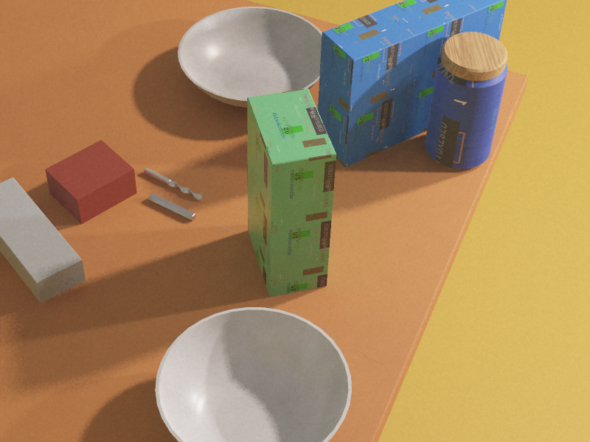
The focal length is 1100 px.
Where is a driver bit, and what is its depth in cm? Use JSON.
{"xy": [172, 207], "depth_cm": 117.0}
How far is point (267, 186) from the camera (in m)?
1.004
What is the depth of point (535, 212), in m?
2.195
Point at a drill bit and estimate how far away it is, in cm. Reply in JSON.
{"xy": [171, 183], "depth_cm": 119.8}
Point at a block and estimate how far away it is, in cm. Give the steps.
Position in the image: (91, 181)
Edges: (57, 200), (125, 161)
Span in the image = √((125 - 57)² + (200 - 161)²) = 78 px
True span ≈ 8.4 cm
Distance = focal length × true span / span in the image = 1100 × 8.4 / 78 = 118.5 cm
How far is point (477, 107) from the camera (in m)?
1.160
